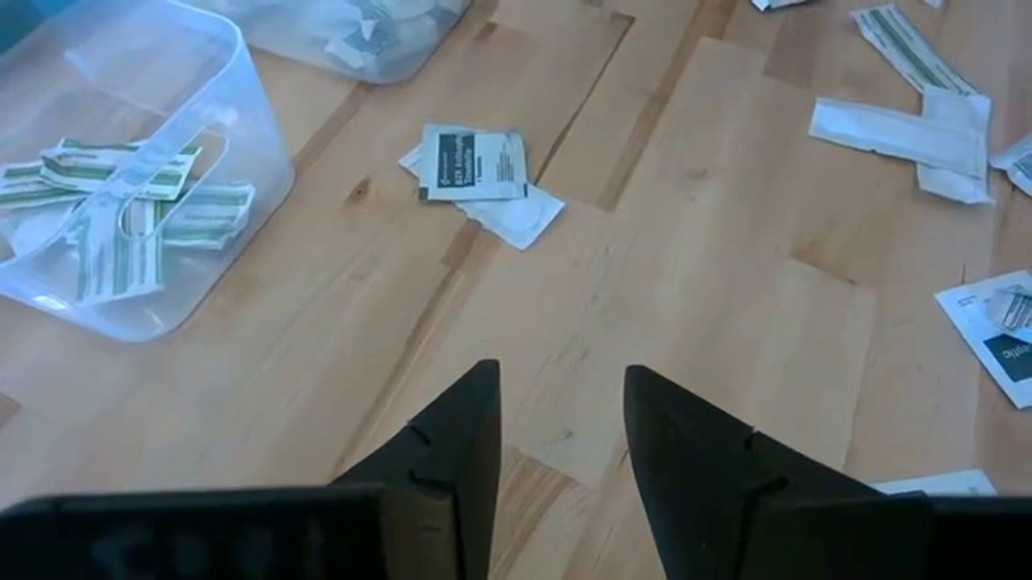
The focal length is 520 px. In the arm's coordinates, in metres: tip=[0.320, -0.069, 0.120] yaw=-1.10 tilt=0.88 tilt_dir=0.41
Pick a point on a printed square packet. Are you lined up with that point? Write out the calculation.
Printed square packet: at (473, 165)
Going straight down, the gripper lands at: (529, 485)
Offset right in the image ≈ -0.029 m
Offset up in the image ≈ 0.163 m
Image right, in the arm's axes = (cos(yaw), sin(yaw)) = (cos(-1.10), sin(-1.10)) = (0.454, -0.891)
Image up, in the arm's axes = (-sin(yaw), cos(yaw)) = (0.891, 0.454)
Move = offset right * image right + offset up * image up = -0.029 * (0.454, -0.891) + 0.163 * (0.891, 0.454) = (0.132, 0.100) m
Goal = tip + move = (0.320, -0.069) + (0.132, 0.100) = (0.452, 0.031) m
Distance to move = sqrt(0.132^2 + 0.100^2) = 0.166 m
Lined up (within 0.02 m)? 0.166 >= 0.02, so no
